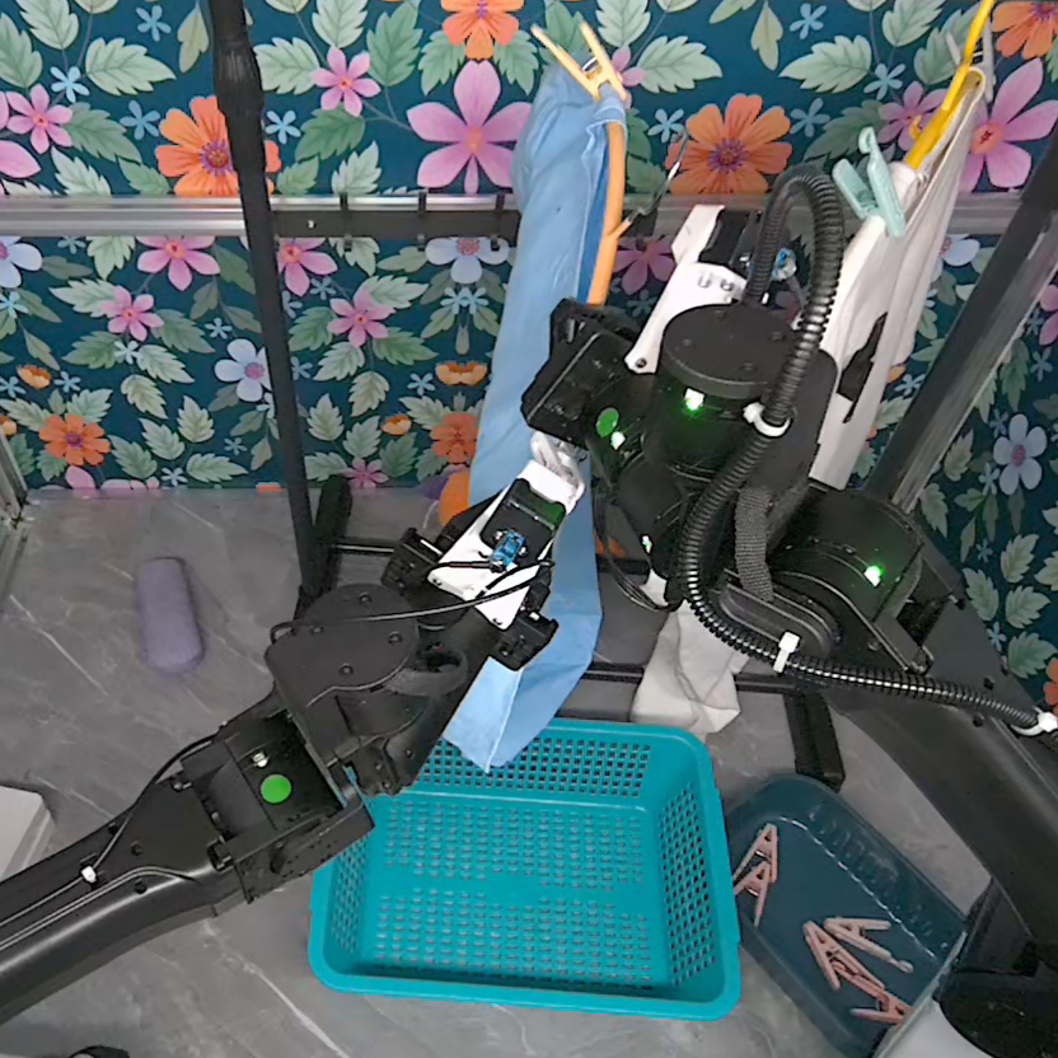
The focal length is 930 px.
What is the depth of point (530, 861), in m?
0.92
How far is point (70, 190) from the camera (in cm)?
93.7
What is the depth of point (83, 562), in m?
1.17
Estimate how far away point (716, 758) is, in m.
0.99
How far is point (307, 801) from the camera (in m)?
0.47
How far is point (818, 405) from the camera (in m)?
0.37
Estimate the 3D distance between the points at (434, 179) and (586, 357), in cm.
54.2
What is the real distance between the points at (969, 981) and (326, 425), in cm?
89.8
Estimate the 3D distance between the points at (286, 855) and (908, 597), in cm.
31.3
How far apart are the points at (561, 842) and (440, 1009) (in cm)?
20.0
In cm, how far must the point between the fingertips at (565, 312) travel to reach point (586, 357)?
10.7
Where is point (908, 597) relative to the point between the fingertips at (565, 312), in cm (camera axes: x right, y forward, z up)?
12.1, -16.7, -17.2
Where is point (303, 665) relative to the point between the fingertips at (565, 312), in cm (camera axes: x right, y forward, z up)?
-14.4, -14.5, -20.4
